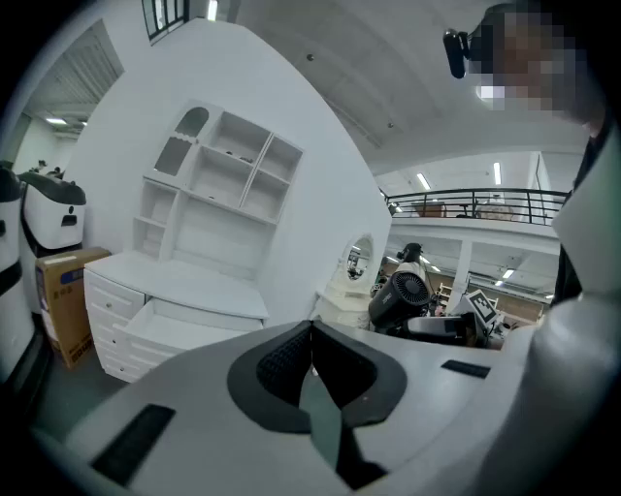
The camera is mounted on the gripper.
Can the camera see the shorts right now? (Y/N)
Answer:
N
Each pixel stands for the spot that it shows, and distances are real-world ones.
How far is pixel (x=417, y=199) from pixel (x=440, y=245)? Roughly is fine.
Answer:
about 5 feet
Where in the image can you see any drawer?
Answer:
(x=185, y=330)
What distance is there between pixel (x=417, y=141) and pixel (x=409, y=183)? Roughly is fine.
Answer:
about 6 feet
